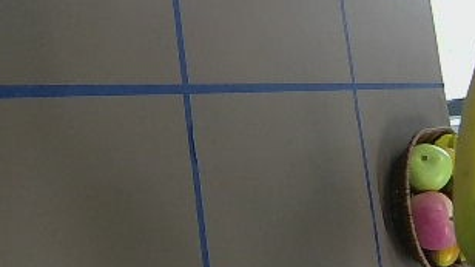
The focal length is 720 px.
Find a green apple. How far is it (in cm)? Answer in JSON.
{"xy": [429, 162], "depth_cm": 107.3}
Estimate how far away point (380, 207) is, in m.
1.044
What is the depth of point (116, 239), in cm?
61.3
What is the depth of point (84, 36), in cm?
62.1
